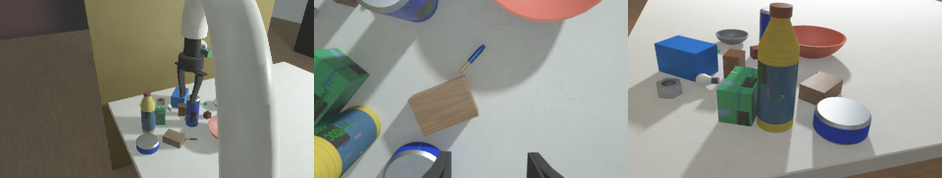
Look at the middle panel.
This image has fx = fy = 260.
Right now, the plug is 8 in from the gripper tips.
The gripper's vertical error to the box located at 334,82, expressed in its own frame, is 1 in up.
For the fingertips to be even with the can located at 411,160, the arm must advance 7 in.
